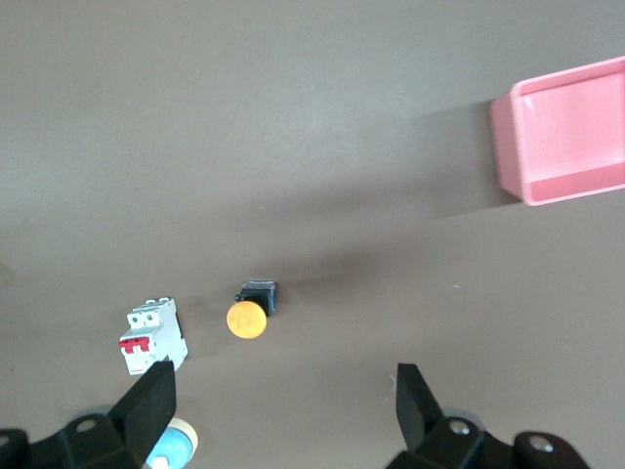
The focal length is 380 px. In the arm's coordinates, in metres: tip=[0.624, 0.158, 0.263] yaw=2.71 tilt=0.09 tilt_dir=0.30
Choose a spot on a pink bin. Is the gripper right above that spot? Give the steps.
Pink bin: at (559, 122)
Spot straight below the gripper: (319, 246)
Gap right in the picture ~ 0.249 m
Gap up in the picture ~ 0.132 m
Picture right, in the arm's axes = (cos(yaw), sin(yaw)) = (cos(2.71), sin(2.71)) = (-0.908, 0.418)
Picture up, in the arm's axes = (-sin(yaw), cos(yaw)) = (-0.418, -0.908)
Move = gap right * picture right + gap up * picture up = 0.249 * (-0.908, 0.418) + 0.132 * (-0.418, -0.908) = (-0.281, -0.016) m
Target = tip + move = (0.624, 0.158) + (-0.281, -0.016) = (0.343, 0.142) m
Distance to move = sqrt((-0.281)**2 + (-0.016)**2) = 0.281 m
Lined up (within 0.02 m)? 0.281 >= 0.02, so no
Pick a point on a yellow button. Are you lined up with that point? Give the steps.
Yellow button: at (246, 318)
Spot straight below the gripper: (319, 246)
Gap right in the picture ~ -0.068 m
Gap up in the picture ~ -0.056 m
Picture right, in the arm's axes = (cos(yaw), sin(yaw)) = (cos(2.71), sin(2.71)) = (-0.908, 0.418)
Picture up, in the arm's axes = (-sin(yaw), cos(yaw)) = (-0.418, -0.908)
Move = gap right * picture right + gap up * picture up = -0.068 * (-0.908, 0.418) + (-0.056) * (-0.418, -0.908) = (0.085, 0.022) m
Target = tip + move = (0.624, 0.158) + (0.085, 0.022) = (0.709, 0.180) m
Distance to move = sqrt(0.085**2 + 0.022**2) = 0.088 m
Lined up (within 0.02 m)? 0.088 >= 0.02, so no
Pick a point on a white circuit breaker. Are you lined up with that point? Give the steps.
White circuit breaker: at (152, 339)
Spot straight below the gripper: (319, 246)
Gap right in the picture ~ -0.174 m
Gap up in the picture ~ -0.088 m
Picture right, in the arm's axes = (cos(yaw), sin(yaw)) = (cos(2.71), sin(2.71)) = (-0.908, 0.418)
Picture up, in the arm's axes = (-sin(yaw), cos(yaw)) = (-0.418, -0.908)
Move = gap right * picture right + gap up * picture up = -0.174 * (-0.908, 0.418) + (-0.088) * (-0.418, -0.908) = (0.195, 0.007) m
Target = tip + move = (0.624, 0.158) + (0.195, 0.007) = (0.819, 0.165) m
Distance to move = sqrt(0.195**2 + 0.007**2) = 0.195 m
Lined up (within 0.02 m)? 0.195 >= 0.02, so no
